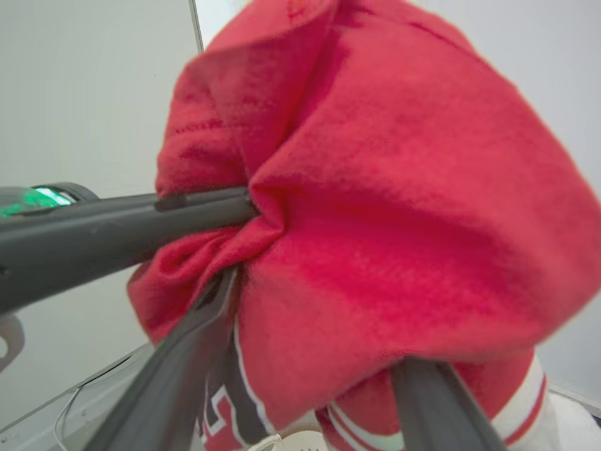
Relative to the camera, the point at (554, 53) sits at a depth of 43.1 cm.
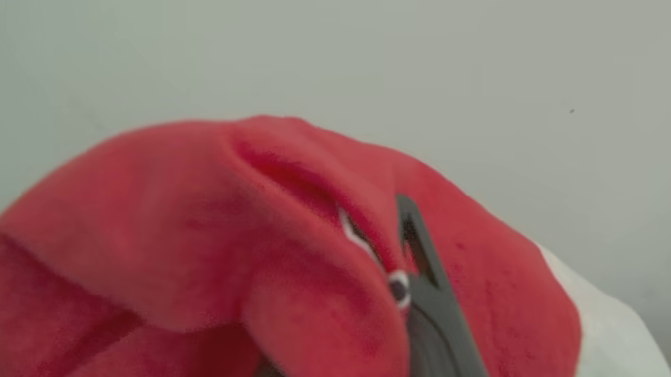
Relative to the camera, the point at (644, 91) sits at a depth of 56.3 cm.
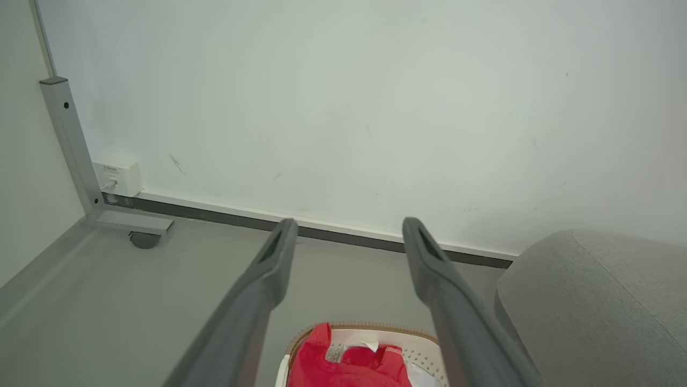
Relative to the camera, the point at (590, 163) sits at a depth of 69.0 cm.
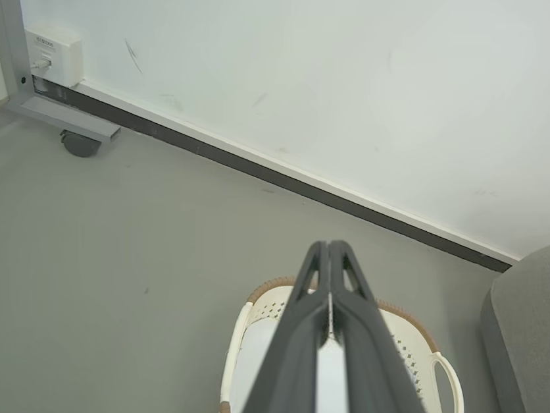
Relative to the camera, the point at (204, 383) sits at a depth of 46.4 cm.
